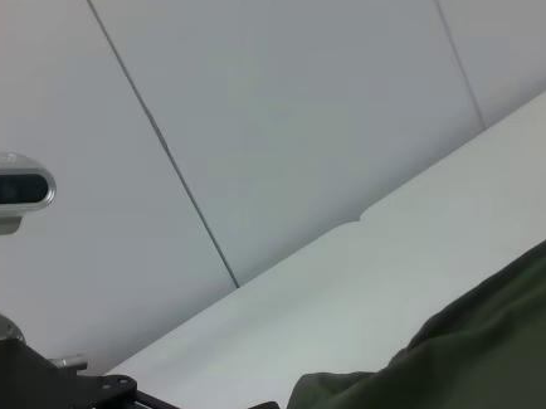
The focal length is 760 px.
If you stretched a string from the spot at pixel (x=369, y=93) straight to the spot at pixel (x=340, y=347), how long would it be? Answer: ~385 mm
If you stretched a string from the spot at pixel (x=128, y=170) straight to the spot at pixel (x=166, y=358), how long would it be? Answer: ~205 mm
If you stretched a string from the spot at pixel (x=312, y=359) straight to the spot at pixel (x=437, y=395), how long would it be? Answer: ~151 mm
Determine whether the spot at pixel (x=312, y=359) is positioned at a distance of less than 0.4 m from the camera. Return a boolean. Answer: False
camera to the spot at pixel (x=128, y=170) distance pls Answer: Estimated at 819 mm.
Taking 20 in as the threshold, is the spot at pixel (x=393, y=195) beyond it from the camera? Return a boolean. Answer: True
